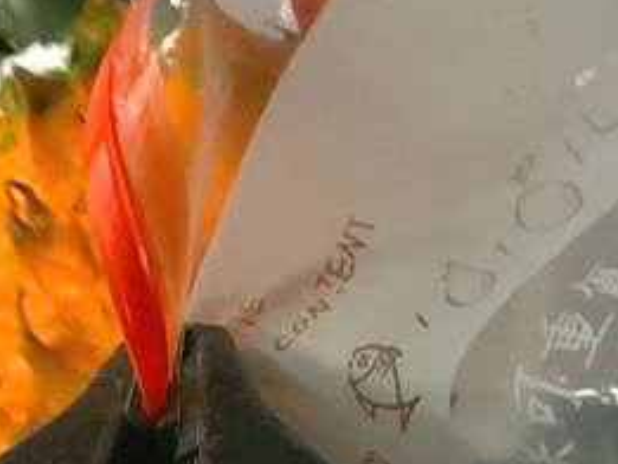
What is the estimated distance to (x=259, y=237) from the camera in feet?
0.485

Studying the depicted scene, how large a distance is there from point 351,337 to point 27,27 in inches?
3.53

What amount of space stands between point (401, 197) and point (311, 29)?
0.029m

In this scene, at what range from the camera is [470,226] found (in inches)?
6.40

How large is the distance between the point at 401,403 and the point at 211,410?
0.047 m

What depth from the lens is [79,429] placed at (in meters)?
0.102

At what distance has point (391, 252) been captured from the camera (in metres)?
0.157

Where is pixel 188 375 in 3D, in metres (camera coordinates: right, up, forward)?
(-0.015, -0.017, 0.124)

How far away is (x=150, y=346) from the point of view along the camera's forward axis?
13.0 cm

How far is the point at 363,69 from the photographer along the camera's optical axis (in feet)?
0.529

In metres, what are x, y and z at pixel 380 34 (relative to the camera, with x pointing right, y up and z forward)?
(0.011, 0.031, 0.164)

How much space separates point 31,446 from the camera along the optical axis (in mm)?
98

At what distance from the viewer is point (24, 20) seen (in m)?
0.190
